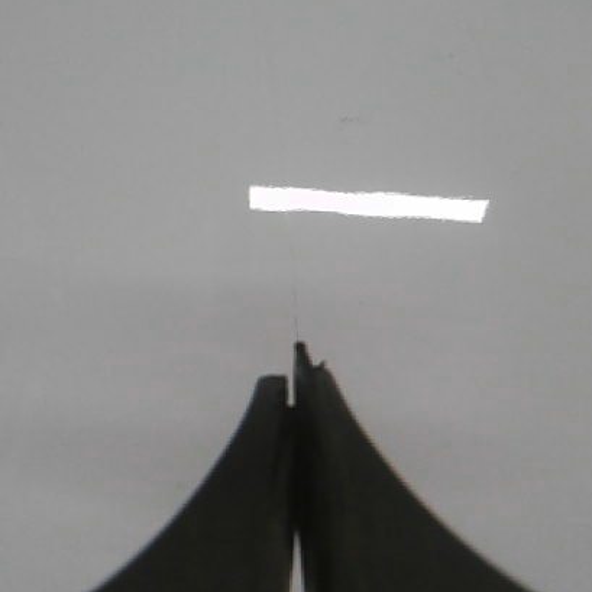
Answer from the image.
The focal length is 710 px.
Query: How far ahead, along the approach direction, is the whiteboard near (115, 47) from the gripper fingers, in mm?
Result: 235
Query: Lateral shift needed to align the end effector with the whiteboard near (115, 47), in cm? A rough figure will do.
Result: left by 8
